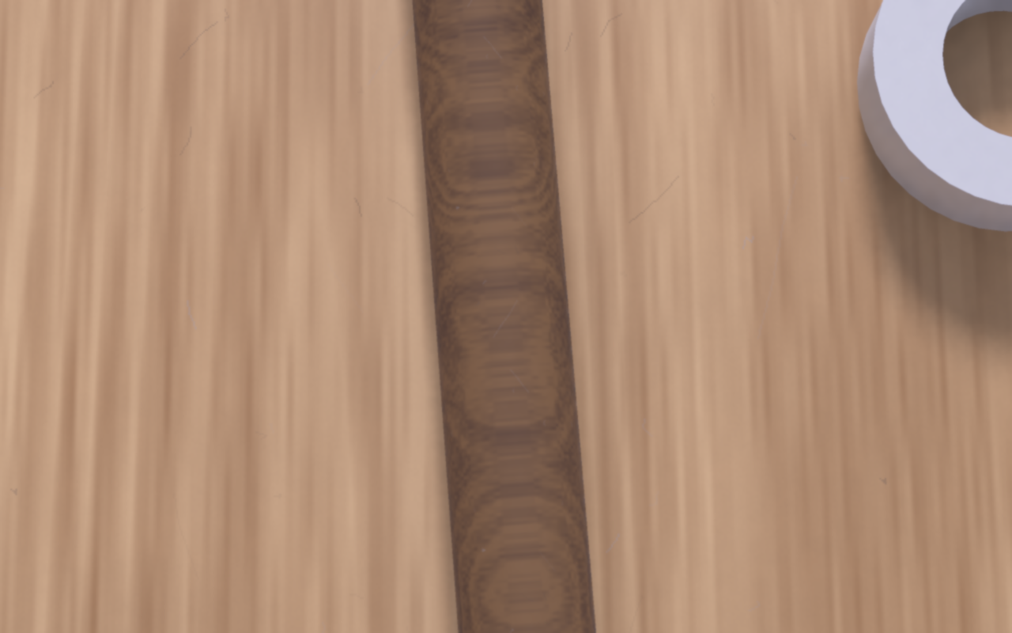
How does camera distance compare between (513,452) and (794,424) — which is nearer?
(513,452)

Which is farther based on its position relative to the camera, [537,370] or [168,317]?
[168,317]

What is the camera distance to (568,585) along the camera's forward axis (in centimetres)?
37.8

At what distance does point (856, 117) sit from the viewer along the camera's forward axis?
418 mm

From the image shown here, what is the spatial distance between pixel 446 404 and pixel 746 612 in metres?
0.07

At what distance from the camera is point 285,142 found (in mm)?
418

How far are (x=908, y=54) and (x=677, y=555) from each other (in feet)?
0.34

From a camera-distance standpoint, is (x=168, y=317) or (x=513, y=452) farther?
(x=168, y=317)

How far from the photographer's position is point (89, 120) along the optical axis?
0.42m

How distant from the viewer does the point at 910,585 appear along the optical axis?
0.40 meters

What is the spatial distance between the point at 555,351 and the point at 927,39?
9.3cm

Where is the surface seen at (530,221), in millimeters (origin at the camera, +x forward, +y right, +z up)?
(390, 4, 17)

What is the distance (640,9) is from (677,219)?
43mm

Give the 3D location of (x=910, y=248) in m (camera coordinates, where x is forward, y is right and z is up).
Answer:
(0.413, 0.079, 0.013)

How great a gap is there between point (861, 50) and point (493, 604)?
0.440 feet

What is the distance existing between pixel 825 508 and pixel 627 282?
0.189 feet

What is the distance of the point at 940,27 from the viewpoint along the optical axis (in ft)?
1.32

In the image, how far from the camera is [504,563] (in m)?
0.38

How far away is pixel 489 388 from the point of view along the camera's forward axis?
1.255 ft

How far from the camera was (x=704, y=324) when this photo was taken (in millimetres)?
410

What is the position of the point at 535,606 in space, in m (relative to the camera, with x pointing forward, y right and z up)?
(0.374, 0.005, -0.051)
